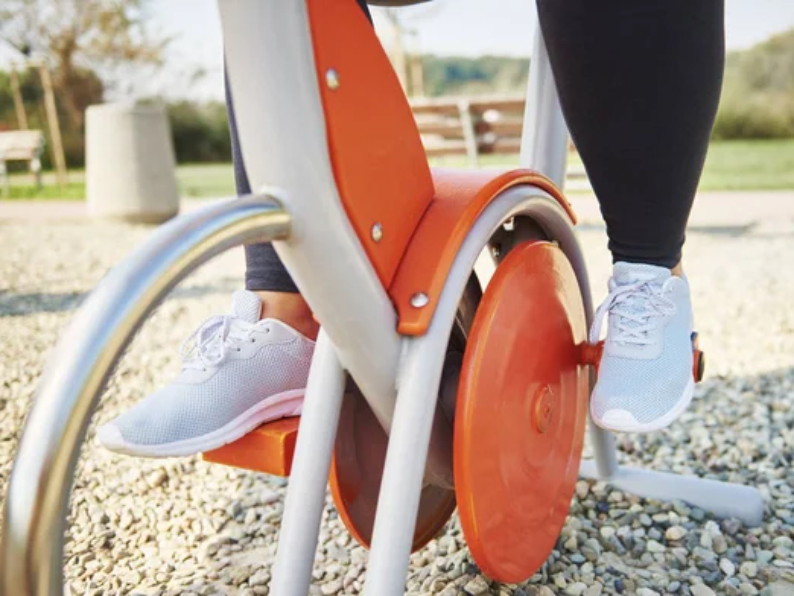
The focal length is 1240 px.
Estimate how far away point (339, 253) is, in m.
1.243
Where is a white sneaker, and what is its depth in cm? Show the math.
Pixel: (219, 386)
Edge pixels: (119, 452), (300, 333)
Size in pixels = sqrt((300 - 119)**2 + (452 - 333)**2) = 217 px
Actual size ~ 24.7 cm
Distance from the camera = focal length * actual size / size in pixels = 1240 * 24.7 / 217 = 141.1 cm
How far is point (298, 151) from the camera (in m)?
1.199
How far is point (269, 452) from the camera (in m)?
1.395
